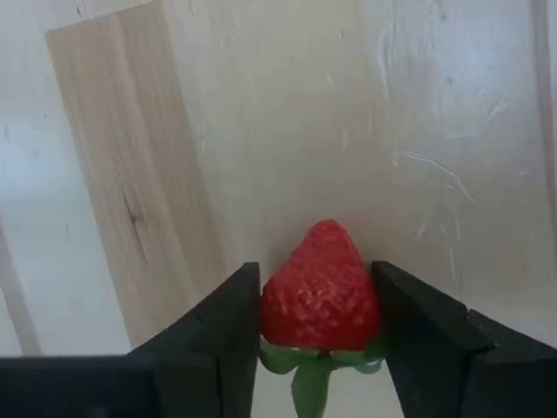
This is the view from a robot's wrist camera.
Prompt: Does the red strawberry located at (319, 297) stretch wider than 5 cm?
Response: no

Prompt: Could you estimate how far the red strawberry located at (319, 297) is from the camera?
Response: 8.6 cm

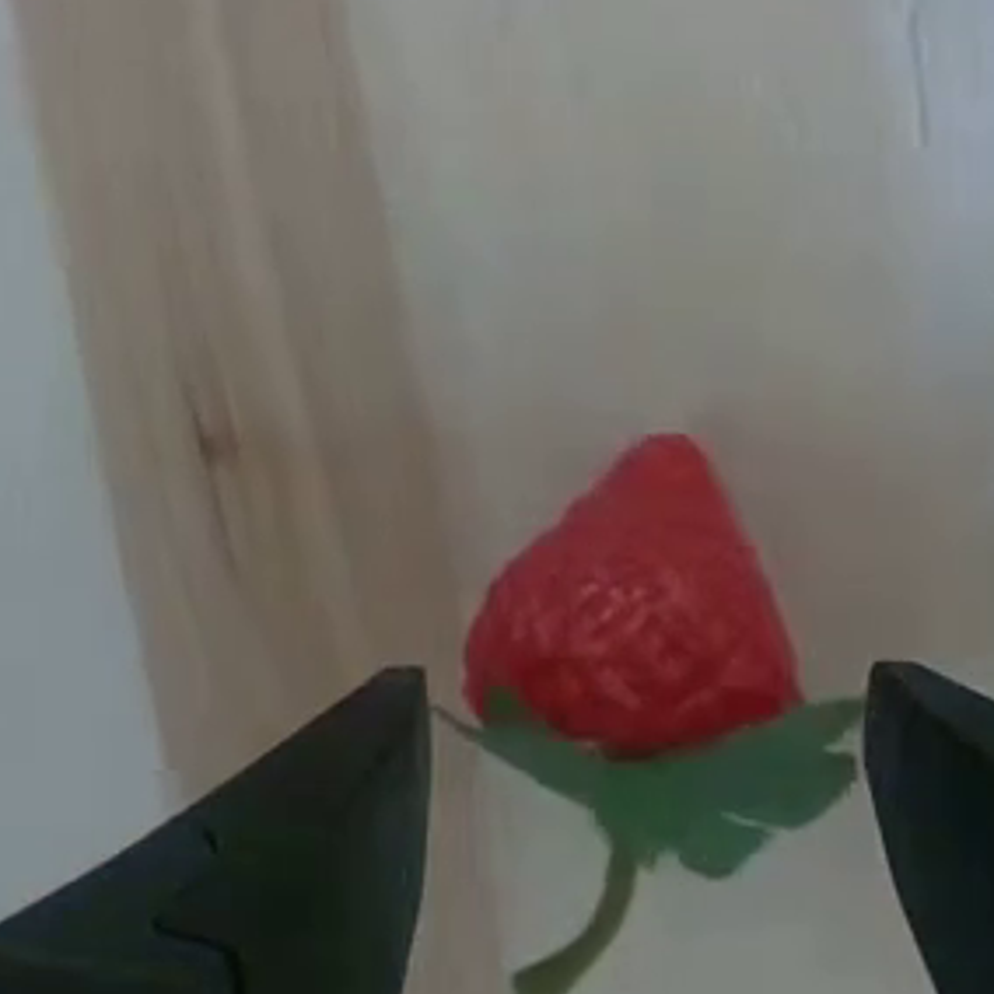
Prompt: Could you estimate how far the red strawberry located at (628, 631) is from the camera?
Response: 10.0 cm

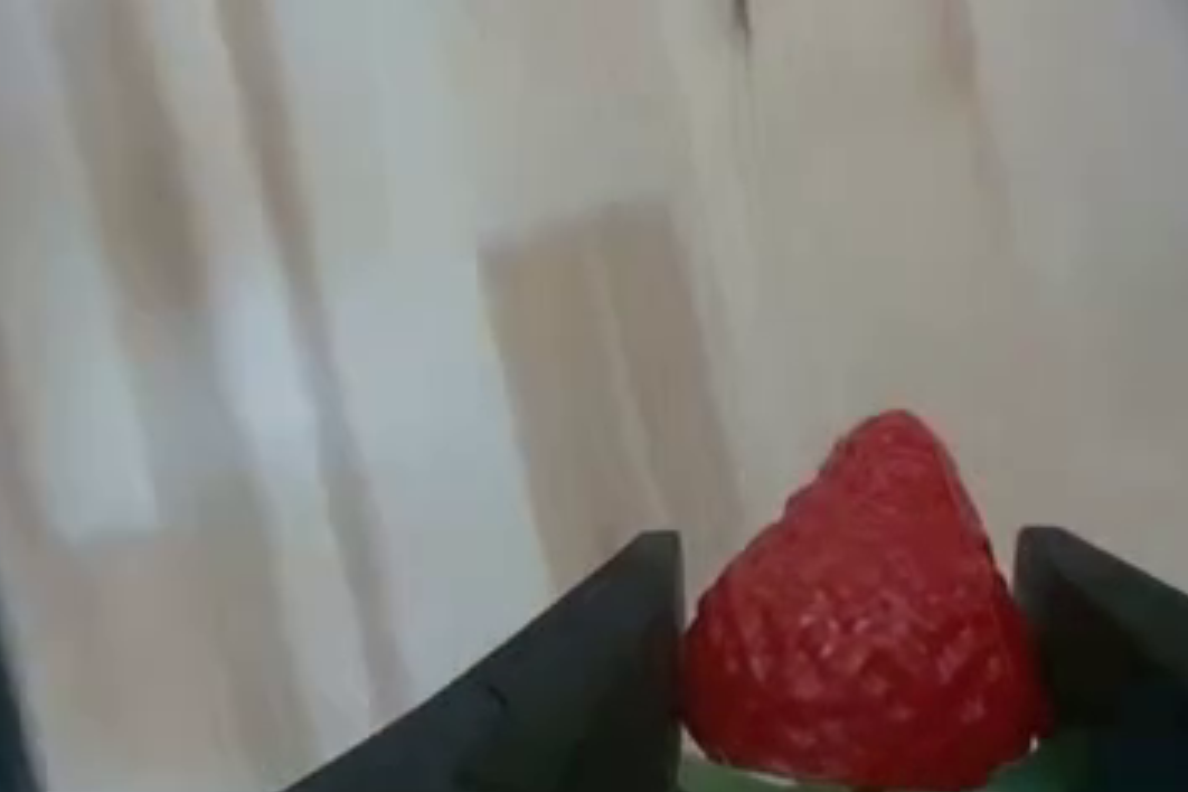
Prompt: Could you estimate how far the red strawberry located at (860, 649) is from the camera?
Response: 8.6 cm

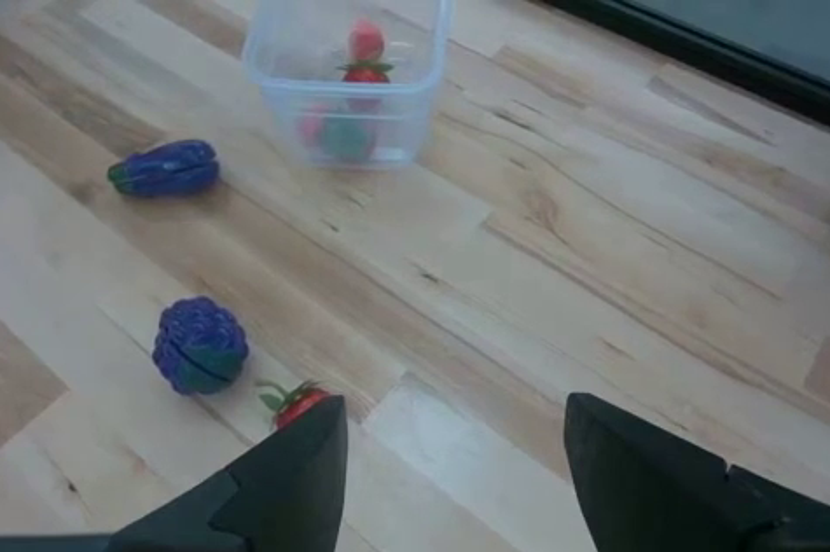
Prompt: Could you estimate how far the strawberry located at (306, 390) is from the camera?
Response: 30.2 cm

